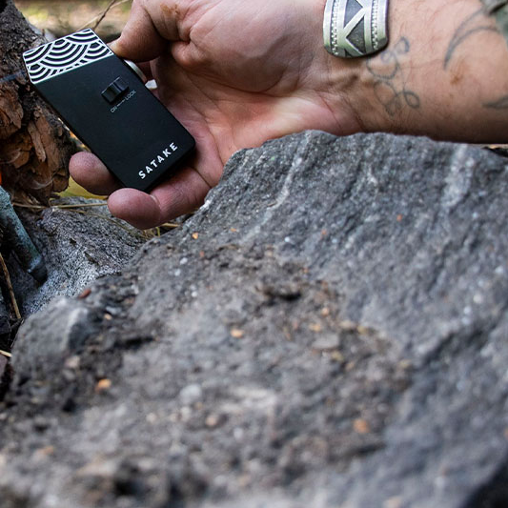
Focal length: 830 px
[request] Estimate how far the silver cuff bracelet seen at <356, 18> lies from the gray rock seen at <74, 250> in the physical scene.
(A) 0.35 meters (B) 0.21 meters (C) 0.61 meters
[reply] (B) 0.21 meters
